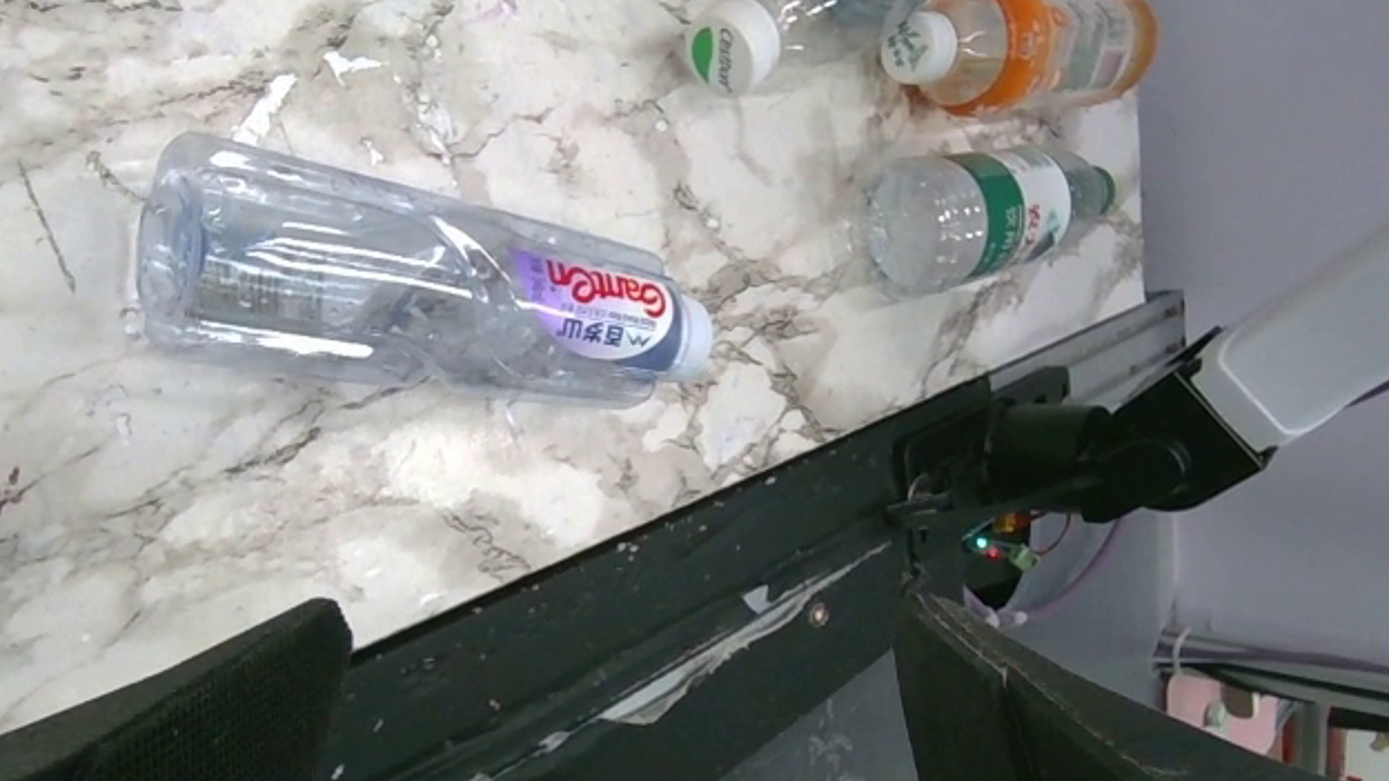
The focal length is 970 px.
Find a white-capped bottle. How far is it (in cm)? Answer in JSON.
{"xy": [326, 272], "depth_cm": 23.9}
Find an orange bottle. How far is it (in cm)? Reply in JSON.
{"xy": [1020, 43], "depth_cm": 44.6}
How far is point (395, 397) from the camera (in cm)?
31.0
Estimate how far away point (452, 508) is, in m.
0.329
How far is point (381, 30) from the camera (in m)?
0.295
